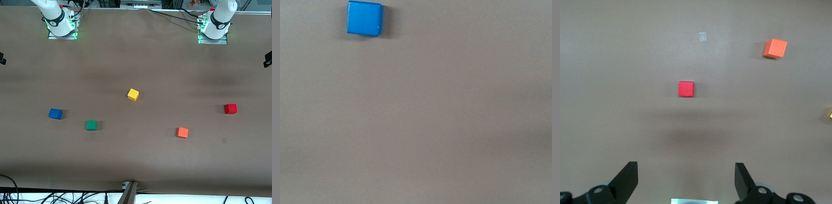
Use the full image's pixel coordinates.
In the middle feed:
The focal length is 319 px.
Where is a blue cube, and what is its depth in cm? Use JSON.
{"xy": [365, 17], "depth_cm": 48.7}
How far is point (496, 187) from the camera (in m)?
0.608
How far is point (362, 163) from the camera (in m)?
0.600
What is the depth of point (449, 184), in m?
0.608
